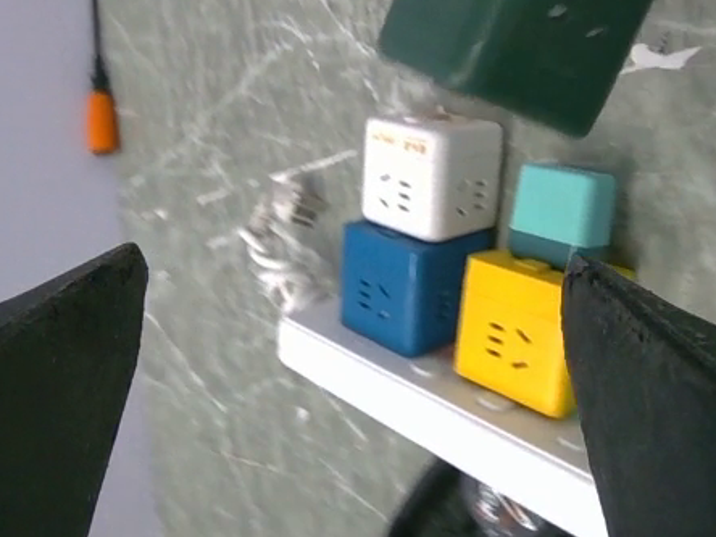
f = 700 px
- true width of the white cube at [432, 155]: 73 mm
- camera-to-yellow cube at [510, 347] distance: 315 mm
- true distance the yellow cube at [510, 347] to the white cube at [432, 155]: 98 mm
